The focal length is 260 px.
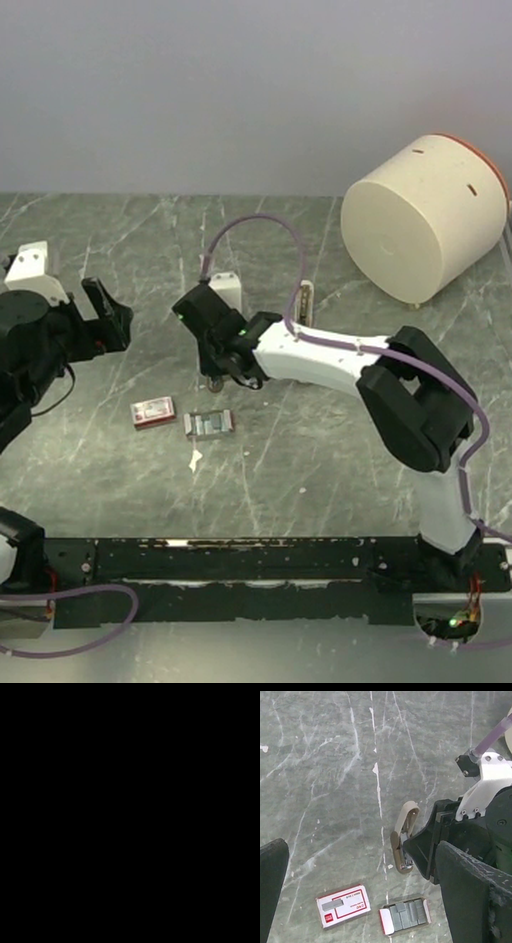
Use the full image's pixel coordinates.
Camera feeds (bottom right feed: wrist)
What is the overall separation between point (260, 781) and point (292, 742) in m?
0.08

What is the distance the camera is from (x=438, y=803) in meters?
0.29

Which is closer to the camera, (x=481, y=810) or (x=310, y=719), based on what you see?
(x=481, y=810)

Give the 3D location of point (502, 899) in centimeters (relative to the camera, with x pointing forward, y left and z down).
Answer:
(7.6, -3.3, 2.4)

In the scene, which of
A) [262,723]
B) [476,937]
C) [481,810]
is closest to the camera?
[476,937]

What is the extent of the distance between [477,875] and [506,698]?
0.70 metres

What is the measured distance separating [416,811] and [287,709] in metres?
0.26

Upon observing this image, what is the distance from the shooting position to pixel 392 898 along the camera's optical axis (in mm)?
394

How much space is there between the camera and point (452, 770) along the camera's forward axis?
20.33 inches

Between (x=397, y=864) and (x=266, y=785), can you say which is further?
(x=397, y=864)

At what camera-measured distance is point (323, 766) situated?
408 millimetres

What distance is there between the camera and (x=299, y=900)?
1.119 feet

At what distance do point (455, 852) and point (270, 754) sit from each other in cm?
34.8

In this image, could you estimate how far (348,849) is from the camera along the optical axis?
388 millimetres

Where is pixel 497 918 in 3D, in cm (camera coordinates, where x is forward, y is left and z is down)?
(7.9, -3.3, 3.0)

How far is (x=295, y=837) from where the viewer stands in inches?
14.23

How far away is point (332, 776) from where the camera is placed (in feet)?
1.35

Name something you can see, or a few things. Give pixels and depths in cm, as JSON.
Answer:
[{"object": "staples", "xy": [407, 915], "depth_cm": 38.7}]
